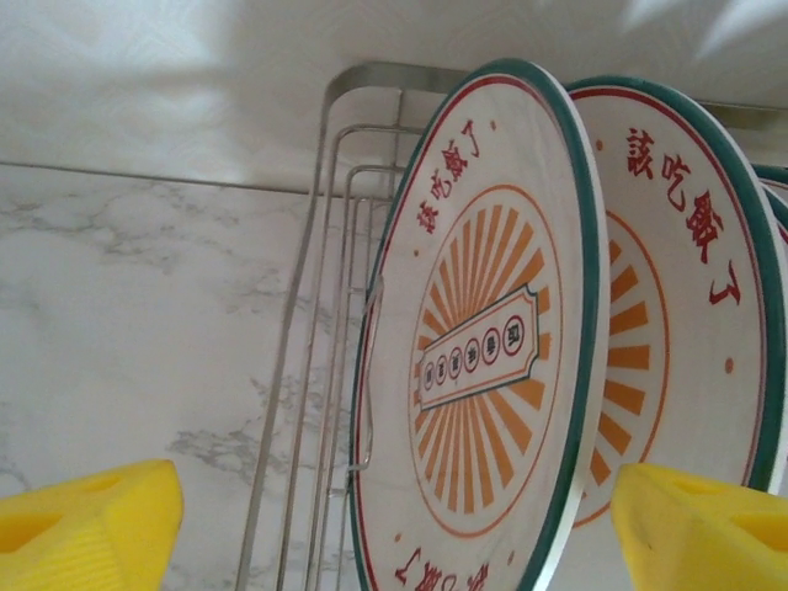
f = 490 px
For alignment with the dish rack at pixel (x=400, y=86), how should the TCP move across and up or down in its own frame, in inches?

Right: 0.0 inches and up: 2.7 inches

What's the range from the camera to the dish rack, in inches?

~9.2 inches

